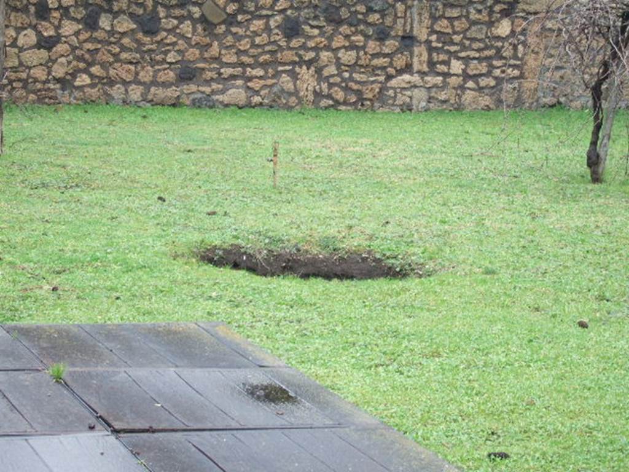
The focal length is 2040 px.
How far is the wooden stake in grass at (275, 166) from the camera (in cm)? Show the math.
Edges: (275, 140), (273, 187)
Real size ~ 38.4 cm
Size in pixels = sqrt((275 - 273)**2 + (187 - 140)**2) = 47 px
Distance = focal length * real size / size in pixels = 2040 * 38.4 / 47 = 1666.7 cm
